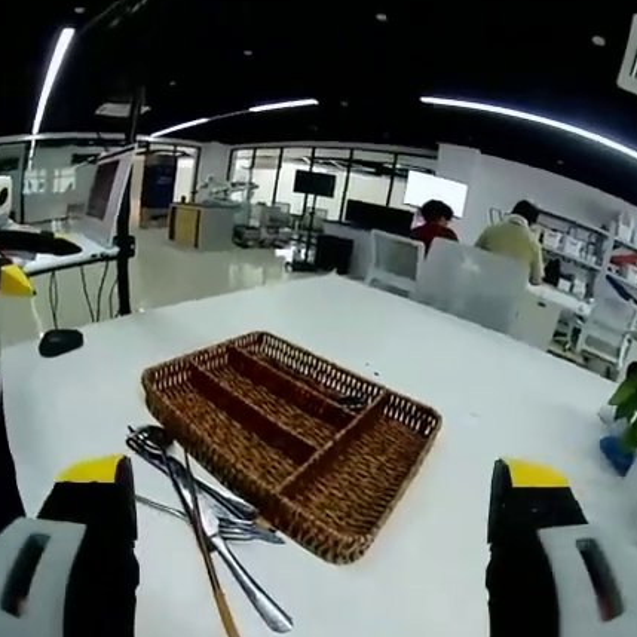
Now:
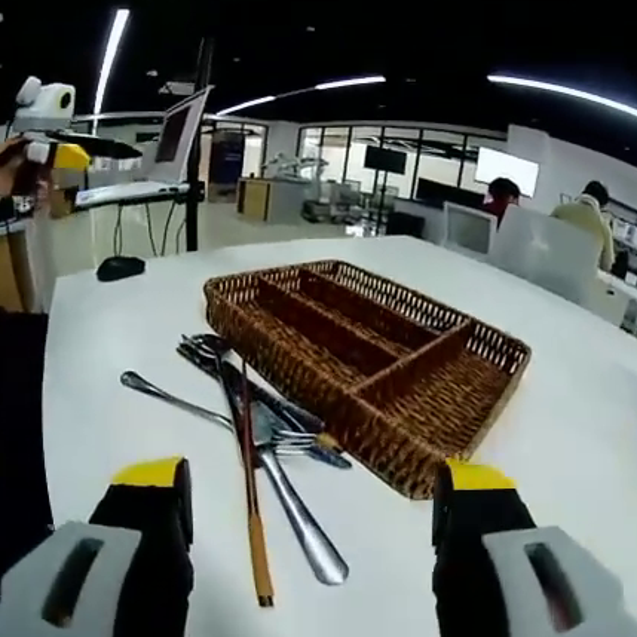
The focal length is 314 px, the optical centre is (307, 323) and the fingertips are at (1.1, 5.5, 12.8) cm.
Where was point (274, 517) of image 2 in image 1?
[231, 588]
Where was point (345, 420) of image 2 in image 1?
[274, 510]
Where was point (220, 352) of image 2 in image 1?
[164, 447]
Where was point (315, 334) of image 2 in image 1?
[244, 421]
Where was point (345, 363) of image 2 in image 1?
[272, 447]
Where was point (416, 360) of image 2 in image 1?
[332, 447]
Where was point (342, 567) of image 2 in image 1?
[288, 620]
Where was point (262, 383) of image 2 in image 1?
[204, 476]
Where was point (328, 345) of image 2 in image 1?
[256, 431]
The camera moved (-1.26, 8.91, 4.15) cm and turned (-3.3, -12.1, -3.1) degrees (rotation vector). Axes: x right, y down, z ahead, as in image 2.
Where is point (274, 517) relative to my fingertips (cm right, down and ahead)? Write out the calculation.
Match in image 1: (231, 588)
Lens distortion: too large to triangulate
Depth by eye ~ 16.9 cm
Right of the camera ~ -2.1 cm
Down from the camera ~ 12.1 cm
Offset = (right, down, depth) - fingertips = (-2.1, 12.1, 16.9) - (1.1, 5.5, 12.8) = (-3.2, 6.6, 4.1) cm
Between the fingers? no
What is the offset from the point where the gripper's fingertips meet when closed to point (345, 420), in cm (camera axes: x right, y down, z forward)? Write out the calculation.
Match in image 1: (274, 510)
Lens distortion: too large to triangulate
Depth by eye ~ 23.1 cm
Right of the camera ~ 2.9 cm
Down from the camera ~ 7.4 cm
Offset = (right, down, depth) - fingertips = (2.9, 7.4, 23.1) - (1.1, 5.5, 12.8) = (1.8, 1.9, 10.3) cm
Between the fingers? no
